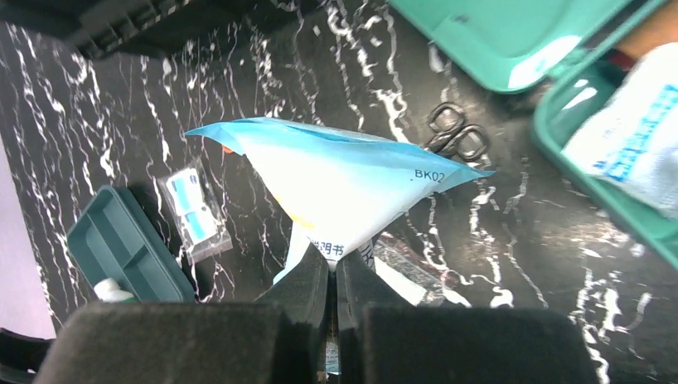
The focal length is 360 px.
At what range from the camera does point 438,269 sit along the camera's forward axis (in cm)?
36.7

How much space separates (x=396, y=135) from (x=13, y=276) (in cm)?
72.4

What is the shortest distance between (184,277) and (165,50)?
1.002 feet

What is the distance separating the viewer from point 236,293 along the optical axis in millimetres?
475

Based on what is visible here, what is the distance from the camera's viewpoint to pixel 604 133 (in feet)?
0.84

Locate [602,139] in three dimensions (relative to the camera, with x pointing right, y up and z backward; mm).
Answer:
(191, 38, -258)

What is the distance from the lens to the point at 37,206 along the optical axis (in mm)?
625

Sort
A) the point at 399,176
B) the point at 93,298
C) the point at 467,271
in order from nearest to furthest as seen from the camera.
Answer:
1. the point at 399,176
2. the point at 467,271
3. the point at 93,298

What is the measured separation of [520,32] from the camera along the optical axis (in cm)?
23.9

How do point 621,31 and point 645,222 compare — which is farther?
point 645,222

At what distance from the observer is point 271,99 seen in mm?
420

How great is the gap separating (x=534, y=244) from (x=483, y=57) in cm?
18.7

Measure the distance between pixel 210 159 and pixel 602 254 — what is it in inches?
17.20

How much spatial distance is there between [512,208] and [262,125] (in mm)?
286

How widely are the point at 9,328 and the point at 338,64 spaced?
718 millimetres

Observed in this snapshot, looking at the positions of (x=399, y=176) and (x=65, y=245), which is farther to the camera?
(x=65, y=245)

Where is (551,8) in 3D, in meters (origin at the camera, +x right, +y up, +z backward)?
(0.136, 0.117, -0.229)

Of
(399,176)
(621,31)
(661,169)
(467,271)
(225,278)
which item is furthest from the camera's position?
(225,278)

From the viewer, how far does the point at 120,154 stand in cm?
52.9

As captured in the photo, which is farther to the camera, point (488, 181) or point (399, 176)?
point (488, 181)

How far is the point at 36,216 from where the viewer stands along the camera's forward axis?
630 mm

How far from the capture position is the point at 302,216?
0.372ft

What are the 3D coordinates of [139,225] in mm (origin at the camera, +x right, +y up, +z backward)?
(-279, -46, -499)
